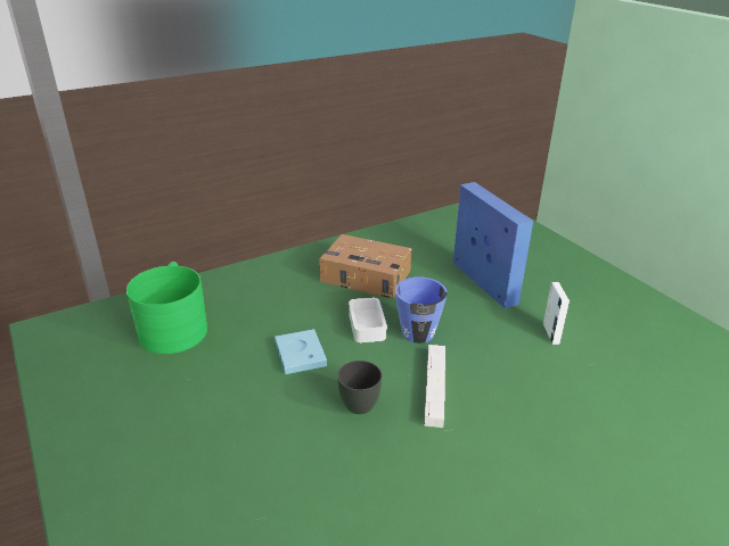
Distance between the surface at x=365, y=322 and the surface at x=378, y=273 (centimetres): 7.8
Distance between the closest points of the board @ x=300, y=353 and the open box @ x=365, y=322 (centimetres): 4.6
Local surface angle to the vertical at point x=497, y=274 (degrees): 0
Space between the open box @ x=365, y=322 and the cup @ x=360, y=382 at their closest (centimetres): 8.6
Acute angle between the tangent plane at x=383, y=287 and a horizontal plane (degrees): 90
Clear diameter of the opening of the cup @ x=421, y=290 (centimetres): 5.8
